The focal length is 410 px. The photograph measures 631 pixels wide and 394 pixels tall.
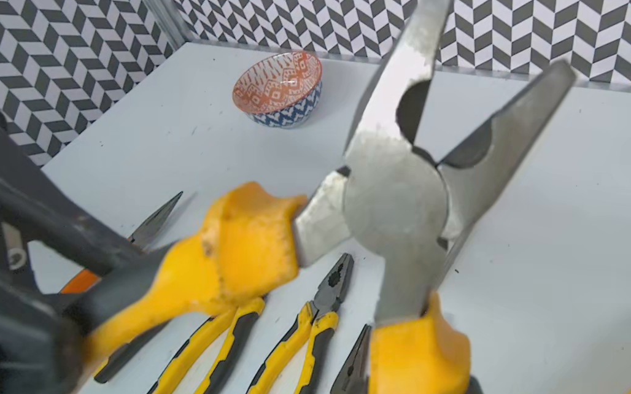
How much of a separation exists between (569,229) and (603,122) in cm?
14.0

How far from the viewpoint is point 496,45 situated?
471 millimetres

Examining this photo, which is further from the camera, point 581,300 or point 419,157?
point 581,300

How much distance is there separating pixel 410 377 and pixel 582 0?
1.518ft

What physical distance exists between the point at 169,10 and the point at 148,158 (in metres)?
0.319

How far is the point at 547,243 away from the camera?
342mm

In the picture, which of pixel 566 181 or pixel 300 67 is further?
pixel 300 67

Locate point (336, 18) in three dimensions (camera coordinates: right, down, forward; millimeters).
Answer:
(36, -241, 578)

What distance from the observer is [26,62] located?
65.2 cm

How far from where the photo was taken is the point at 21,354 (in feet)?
0.325

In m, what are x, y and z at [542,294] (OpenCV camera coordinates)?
(0.189, 0.075, 0.318)

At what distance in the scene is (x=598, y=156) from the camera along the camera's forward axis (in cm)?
37.4

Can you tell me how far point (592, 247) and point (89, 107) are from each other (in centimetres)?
74.5

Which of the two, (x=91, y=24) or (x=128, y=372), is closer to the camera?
(x=128, y=372)

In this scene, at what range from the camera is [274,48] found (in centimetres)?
69.6

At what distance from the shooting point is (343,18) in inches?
22.49

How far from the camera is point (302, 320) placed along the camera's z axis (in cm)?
36.6
